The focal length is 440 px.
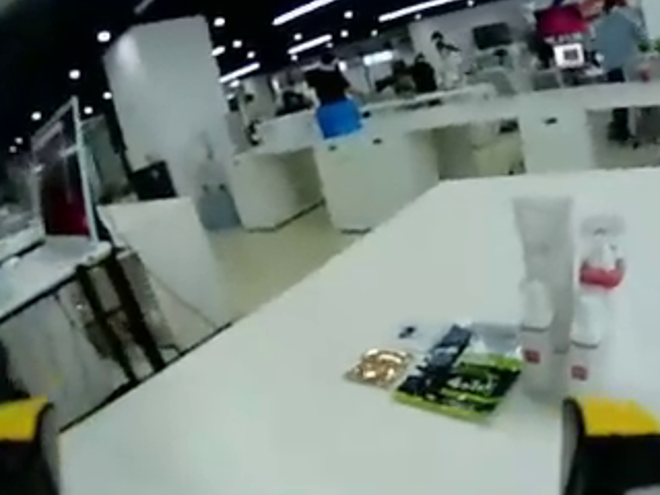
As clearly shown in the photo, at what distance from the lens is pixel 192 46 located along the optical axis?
437.1 cm

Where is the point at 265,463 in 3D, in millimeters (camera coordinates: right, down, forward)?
(-60, 211, 380)

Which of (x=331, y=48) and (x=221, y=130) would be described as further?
(x=331, y=48)

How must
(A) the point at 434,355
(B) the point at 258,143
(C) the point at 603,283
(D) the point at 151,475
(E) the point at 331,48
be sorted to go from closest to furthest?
(C) the point at 603,283 < (D) the point at 151,475 < (A) the point at 434,355 < (B) the point at 258,143 < (E) the point at 331,48

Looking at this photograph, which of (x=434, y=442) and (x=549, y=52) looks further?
(x=549, y=52)

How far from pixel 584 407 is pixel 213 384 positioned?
510mm

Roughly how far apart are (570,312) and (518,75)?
3283mm

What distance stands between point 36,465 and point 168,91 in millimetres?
4807

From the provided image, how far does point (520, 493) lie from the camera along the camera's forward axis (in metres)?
0.27

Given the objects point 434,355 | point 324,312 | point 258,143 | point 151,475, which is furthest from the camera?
point 258,143

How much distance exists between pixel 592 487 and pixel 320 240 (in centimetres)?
325.1

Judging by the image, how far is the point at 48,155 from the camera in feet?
2.29

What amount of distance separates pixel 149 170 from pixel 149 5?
1825 mm

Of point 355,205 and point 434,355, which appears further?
point 355,205

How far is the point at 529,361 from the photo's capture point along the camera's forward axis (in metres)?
0.35

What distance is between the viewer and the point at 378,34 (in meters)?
5.37

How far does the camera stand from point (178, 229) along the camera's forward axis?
205.6cm

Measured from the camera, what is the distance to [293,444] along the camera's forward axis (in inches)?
15.71

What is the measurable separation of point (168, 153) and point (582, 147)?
3879 mm

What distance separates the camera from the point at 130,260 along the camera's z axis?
1934 mm

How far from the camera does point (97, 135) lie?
4.56m

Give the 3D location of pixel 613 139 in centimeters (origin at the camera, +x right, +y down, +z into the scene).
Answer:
(240.4, -85.9, 299.1)

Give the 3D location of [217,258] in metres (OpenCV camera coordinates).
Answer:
(-0.939, 0.101, 3.542)
